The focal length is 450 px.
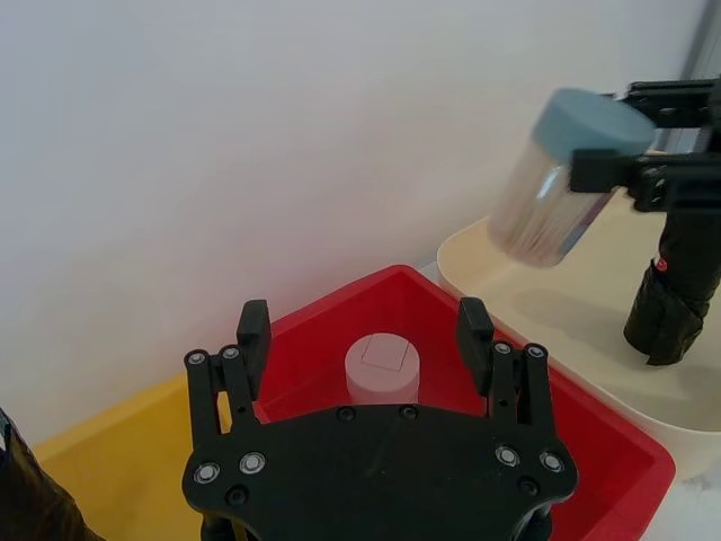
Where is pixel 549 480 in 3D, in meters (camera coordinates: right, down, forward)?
(0.042, 0.049, 0.100)

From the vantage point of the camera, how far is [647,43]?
0.57 m

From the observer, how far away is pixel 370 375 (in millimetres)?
278

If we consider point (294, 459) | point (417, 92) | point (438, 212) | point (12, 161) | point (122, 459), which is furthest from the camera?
point (438, 212)

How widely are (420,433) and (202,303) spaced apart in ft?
0.91

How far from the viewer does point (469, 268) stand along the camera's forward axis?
43.4 centimetres

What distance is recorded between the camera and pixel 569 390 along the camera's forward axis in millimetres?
274

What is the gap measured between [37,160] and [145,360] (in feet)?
0.53

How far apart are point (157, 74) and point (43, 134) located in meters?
0.07

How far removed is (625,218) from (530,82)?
204mm

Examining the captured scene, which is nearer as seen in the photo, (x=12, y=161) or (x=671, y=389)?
(x=12, y=161)

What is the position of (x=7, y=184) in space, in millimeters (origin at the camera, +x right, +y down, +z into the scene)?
(-197, -44, 243)

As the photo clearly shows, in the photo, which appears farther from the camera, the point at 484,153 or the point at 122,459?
the point at 484,153

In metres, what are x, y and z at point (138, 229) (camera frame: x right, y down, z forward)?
(-0.150, -0.023, 0.296)

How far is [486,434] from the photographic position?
0.363 ft

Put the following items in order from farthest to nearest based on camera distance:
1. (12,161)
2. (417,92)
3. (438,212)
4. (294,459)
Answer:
(438,212) → (417,92) → (12,161) → (294,459)

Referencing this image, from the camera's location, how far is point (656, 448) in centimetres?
24.2

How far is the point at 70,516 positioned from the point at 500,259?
40.0 cm

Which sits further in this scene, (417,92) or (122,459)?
(417,92)

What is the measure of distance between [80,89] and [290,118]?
132 millimetres

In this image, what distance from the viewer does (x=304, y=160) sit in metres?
0.35

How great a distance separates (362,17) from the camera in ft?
1.06

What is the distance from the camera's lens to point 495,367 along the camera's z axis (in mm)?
145
